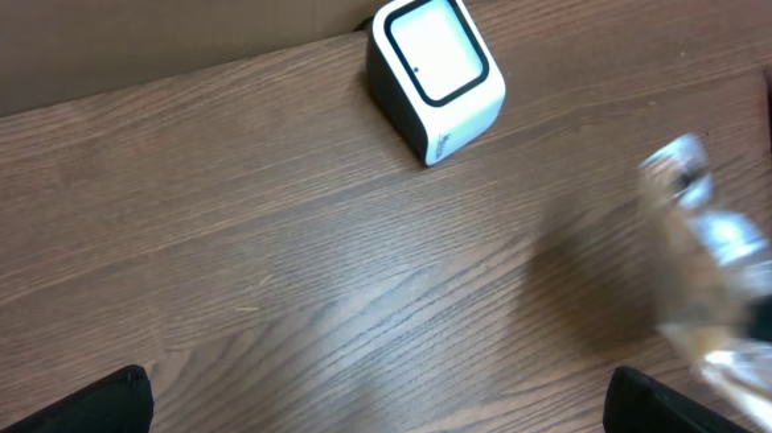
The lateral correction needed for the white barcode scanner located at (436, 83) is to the right.
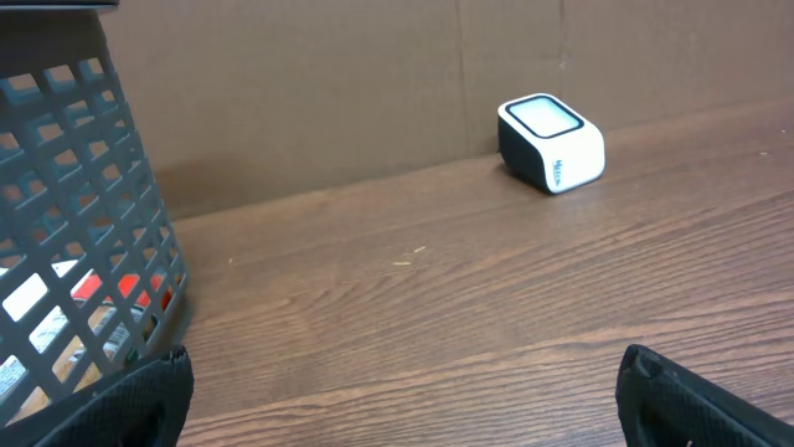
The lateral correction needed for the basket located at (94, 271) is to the left.
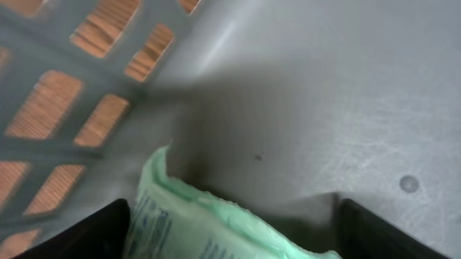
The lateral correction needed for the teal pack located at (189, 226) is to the left.
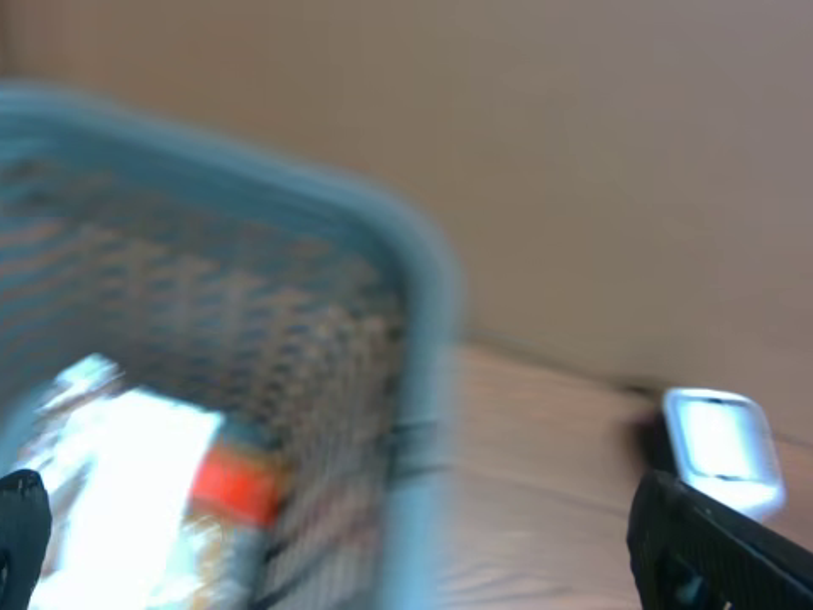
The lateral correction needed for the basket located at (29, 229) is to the left.
